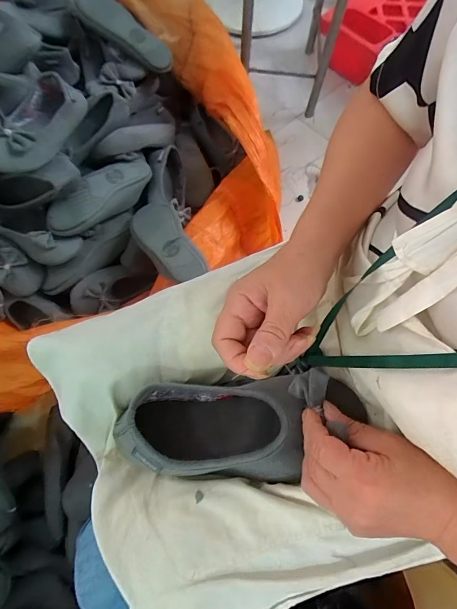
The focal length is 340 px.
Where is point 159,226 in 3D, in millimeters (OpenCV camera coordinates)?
(-138, -155, 686)

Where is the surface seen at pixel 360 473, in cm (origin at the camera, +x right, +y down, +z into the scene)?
(9.3, 11.9, 24.3)

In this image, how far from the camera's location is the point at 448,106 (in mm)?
190

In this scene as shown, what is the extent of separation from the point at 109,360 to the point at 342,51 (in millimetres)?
1221

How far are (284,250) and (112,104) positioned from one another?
65.1 cm

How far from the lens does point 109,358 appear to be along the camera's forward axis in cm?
35.5

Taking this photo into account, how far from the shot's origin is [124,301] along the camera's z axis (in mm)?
761

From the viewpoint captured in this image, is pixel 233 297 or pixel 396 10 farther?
pixel 396 10

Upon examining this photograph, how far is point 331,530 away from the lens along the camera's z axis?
0.299 m

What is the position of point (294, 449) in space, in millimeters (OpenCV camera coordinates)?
(59, 131, 310)

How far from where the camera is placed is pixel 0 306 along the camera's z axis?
2.403 ft

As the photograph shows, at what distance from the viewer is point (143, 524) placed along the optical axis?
30.5 centimetres

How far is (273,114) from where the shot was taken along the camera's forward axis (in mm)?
1119

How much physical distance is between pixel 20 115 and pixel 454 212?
0.769 metres

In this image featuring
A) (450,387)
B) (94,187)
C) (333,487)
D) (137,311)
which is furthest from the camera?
(94,187)

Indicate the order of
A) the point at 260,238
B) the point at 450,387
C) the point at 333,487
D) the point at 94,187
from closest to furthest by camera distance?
the point at 450,387 → the point at 333,487 → the point at 94,187 → the point at 260,238

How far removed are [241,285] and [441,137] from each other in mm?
154

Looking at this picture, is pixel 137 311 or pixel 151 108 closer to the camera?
pixel 137 311

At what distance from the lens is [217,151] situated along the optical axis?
2.966 ft

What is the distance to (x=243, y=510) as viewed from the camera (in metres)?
0.303

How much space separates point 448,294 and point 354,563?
0.837 ft

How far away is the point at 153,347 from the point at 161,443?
9.5 centimetres
